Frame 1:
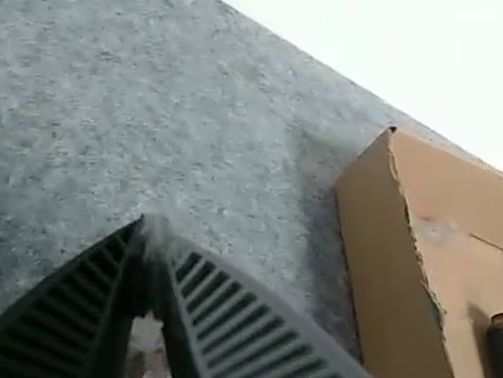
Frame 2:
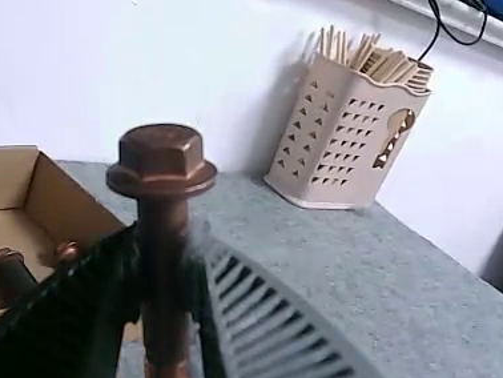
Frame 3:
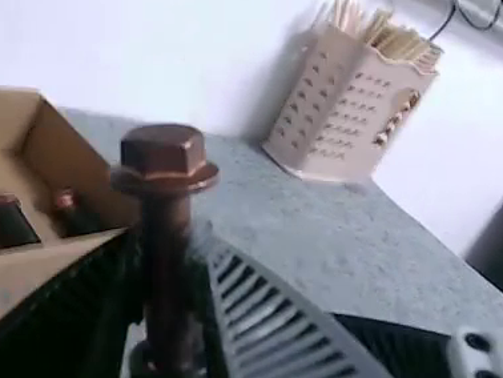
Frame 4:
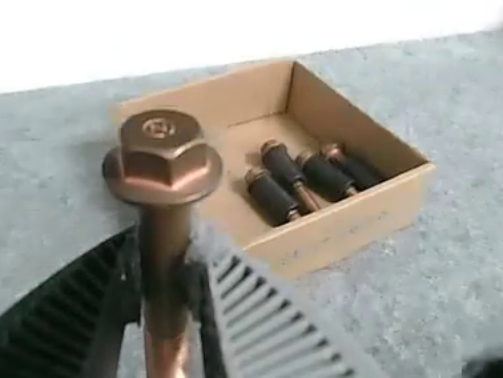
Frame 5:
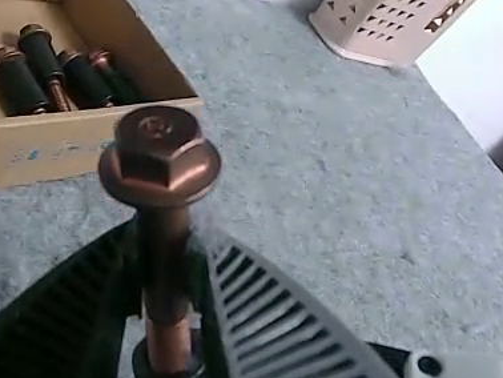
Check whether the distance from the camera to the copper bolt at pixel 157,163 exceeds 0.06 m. yes
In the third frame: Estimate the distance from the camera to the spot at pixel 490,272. ~1.306 m
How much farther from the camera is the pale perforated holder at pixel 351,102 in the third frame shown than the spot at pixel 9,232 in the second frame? 0.261 m
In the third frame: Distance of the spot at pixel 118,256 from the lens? ~0.118 m
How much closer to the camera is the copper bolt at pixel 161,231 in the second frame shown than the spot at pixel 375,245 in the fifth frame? 0.328 m
